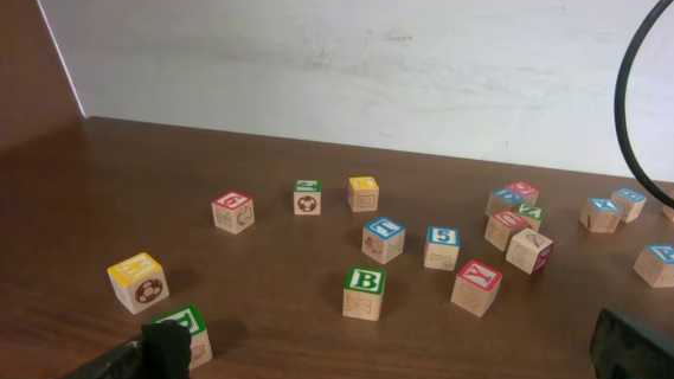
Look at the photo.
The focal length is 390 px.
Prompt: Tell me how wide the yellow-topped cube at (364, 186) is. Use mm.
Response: Around 35 millimeters across.

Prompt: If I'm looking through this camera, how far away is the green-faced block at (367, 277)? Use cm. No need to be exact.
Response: Estimated at 32 centimeters.

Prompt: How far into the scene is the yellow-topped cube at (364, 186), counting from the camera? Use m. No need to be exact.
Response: I'd say 0.45 meters.

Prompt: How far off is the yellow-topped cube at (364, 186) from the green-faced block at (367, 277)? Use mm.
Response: That's roughly 156 millimeters.

